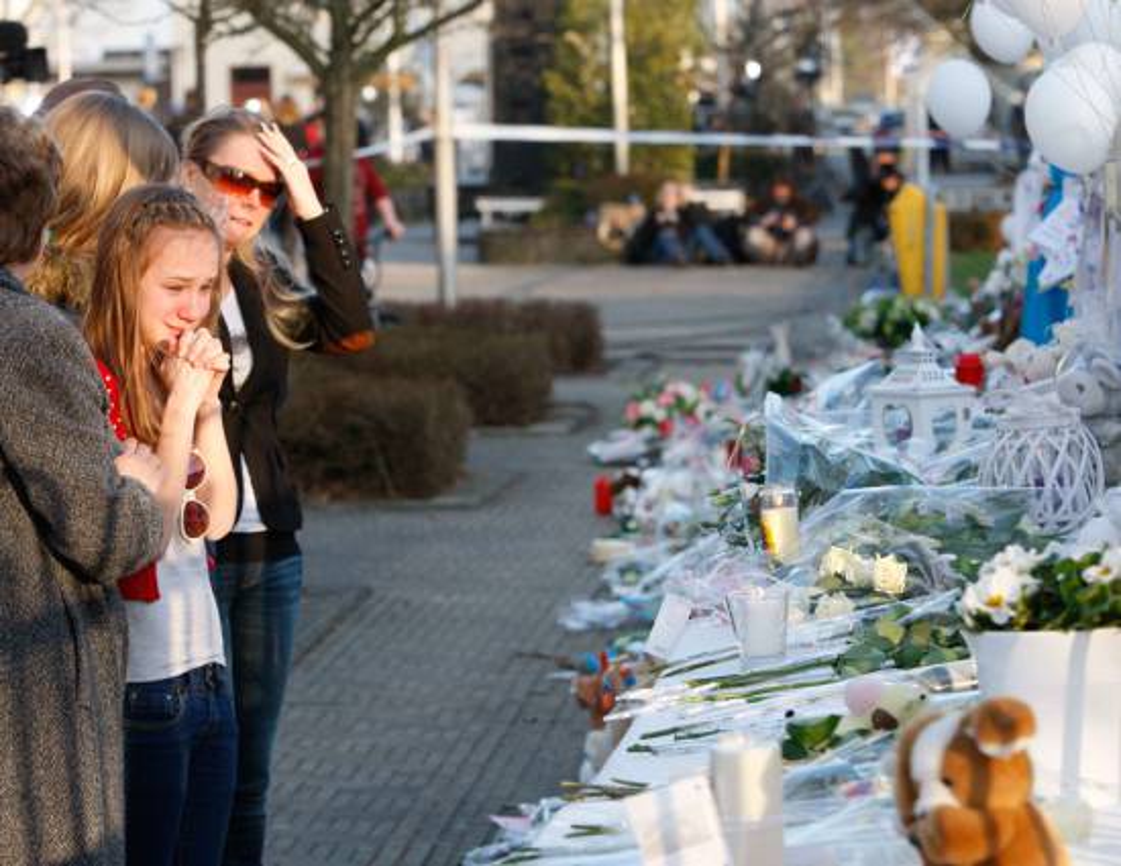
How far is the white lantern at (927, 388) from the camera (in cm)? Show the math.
Opposite edges: (895, 354), (964, 438)
True span ≈ 29.5 cm
Span in pixels = √((964 − 895)² + (438 − 354)²) = 109 px
Focal length ≈ 3570 px
Distance from the camera = focal length × true span / span in pixels = 3570 × 29.5 / 109 = 966.2 cm
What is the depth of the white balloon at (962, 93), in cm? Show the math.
Opposite edges: (959, 58), (959, 139)
True span ≈ 32.7 cm
Span in pixels = 139 − 58 = 81 px
Distance from the camera = focal length × true span / span in pixels = 3570 × 32.7 / 81 = 1441.2 cm
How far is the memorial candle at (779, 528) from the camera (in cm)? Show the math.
Opposite edges: (778, 484), (780, 562)
True span ≈ 16.9 cm
Span in pixels = √((780 − 778)² + (562 − 484)²) = 78 px
Distance from the camera = focal length × true span / span in pixels = 3570 × 16.9 / 78 = 773.5 cm
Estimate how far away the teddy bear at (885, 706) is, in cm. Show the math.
Opposite edges: (842, 701), (927, 701)
True span ≈ 13.8 cm
Span in pixels = 927 − 842 = 85 px
Distance from the camera = focal length × true span / span in pixels = 3570 × 13.8 / 85 = 579.6 cm
